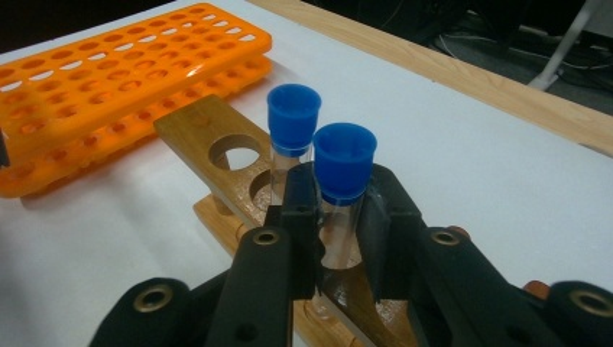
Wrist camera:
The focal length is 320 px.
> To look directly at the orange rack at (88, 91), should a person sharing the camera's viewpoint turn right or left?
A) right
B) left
B
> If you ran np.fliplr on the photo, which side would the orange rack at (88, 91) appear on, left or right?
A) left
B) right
B
